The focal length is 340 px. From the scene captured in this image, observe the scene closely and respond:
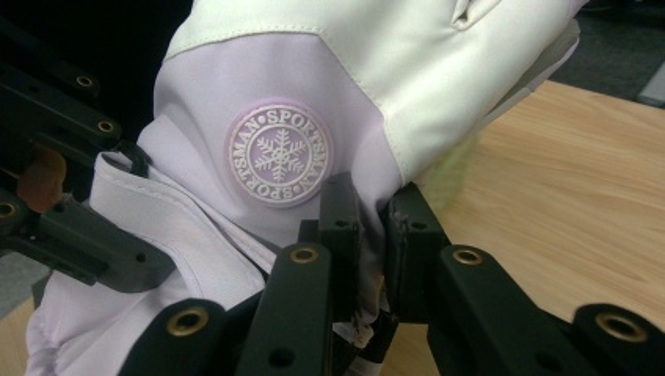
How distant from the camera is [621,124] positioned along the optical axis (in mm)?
327

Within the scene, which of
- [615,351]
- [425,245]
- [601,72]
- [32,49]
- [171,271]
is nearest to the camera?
[615,351]

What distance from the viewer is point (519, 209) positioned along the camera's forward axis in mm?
292

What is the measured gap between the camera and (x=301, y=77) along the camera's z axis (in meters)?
0.086

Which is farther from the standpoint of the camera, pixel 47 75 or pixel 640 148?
pixel 640 148

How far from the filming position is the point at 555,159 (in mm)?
317

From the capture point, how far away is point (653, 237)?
0.845 ft

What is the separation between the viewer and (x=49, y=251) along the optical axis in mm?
99

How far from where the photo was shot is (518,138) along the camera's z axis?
1.115 feet

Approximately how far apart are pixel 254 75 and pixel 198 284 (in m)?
0.058

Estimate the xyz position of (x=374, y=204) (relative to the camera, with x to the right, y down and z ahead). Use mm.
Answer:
(11, 5, 93)

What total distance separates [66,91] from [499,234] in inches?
11.63

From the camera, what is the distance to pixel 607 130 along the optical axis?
1.068ft

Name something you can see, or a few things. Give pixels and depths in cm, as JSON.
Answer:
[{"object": "round snowflake badge", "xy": [279, 151], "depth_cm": 9.0}, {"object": "fabric", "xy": [370, 235], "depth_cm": 9.4}]

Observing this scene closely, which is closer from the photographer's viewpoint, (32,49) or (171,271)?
(171,271)

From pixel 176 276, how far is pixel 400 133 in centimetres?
7.5

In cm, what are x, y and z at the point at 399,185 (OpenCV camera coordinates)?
(1.8, -0.1, 9.2)

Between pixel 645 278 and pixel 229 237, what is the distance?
0.971 feet
